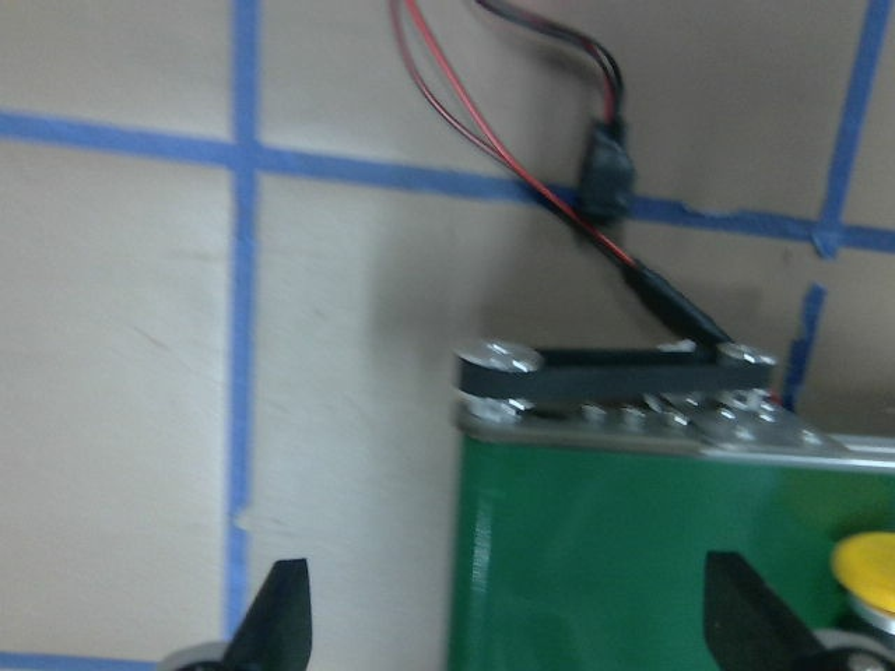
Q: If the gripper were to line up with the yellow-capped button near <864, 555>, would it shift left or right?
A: My answer: right.
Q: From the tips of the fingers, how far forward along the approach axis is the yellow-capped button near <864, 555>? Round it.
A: About 3in along the axis.
